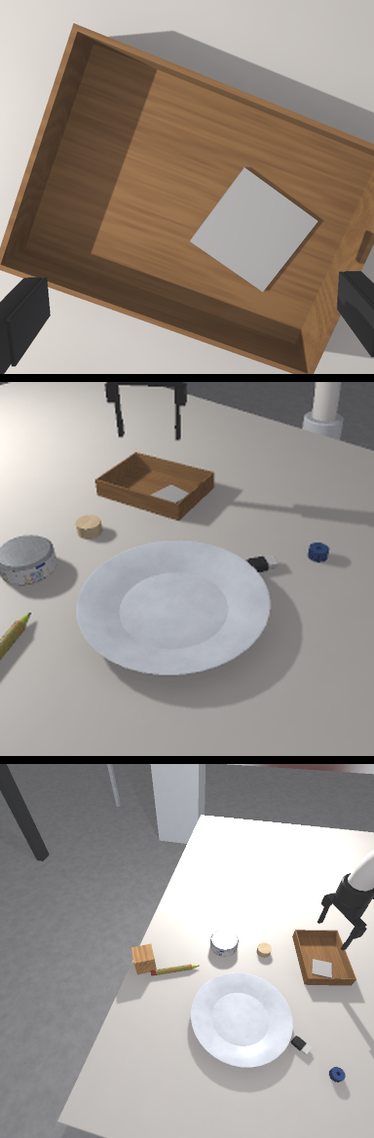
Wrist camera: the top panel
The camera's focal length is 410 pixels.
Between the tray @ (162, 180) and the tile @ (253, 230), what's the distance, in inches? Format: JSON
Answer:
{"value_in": 2.4}
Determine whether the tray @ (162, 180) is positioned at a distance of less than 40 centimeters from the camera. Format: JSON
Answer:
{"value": true}
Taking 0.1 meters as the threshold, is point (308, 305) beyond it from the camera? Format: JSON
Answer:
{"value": true}
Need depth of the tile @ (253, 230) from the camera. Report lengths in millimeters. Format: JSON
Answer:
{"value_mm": 235}
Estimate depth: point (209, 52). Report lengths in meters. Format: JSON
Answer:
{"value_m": 0.226}
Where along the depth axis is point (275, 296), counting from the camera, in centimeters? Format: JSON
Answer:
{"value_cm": 24.4}
